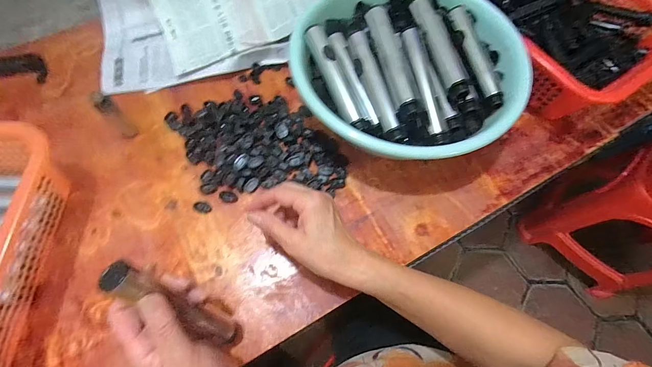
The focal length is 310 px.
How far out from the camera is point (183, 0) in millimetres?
496

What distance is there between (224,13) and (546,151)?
0.548 metres

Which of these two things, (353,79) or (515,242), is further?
(515,242)

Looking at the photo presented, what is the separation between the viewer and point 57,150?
0.423m

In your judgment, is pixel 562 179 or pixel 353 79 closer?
pixel 353 79

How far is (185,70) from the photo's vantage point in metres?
0.467

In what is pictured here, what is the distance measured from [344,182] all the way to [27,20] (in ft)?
1.800

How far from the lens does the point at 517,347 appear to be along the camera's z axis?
0.899 feet

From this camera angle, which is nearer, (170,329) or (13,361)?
(170,329)

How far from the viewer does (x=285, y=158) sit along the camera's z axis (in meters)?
0.425

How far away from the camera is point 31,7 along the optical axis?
18.32 inches

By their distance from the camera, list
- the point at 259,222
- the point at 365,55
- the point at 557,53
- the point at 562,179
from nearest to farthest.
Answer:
the point at 259,222 < the point at 365,55 < the point at 557,53 < the point at 562,179

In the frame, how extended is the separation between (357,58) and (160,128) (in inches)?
11.66

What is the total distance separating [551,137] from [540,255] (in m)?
0.771

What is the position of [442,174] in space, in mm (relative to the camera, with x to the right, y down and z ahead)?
(164, -13, 430)

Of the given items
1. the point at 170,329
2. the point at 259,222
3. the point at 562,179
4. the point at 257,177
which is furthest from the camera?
the point at 562,179

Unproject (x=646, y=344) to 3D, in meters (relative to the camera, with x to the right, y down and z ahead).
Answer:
(1.003, 0.503, 0.956)

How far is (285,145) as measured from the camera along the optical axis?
0.432 meters

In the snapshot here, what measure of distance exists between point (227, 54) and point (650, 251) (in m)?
1.261

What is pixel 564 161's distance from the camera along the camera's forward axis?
44.8 centimetres

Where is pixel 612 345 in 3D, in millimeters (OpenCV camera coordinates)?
(922, 521, 982)

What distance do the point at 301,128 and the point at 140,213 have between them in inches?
9.57

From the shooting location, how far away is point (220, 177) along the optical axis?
0.414 metres
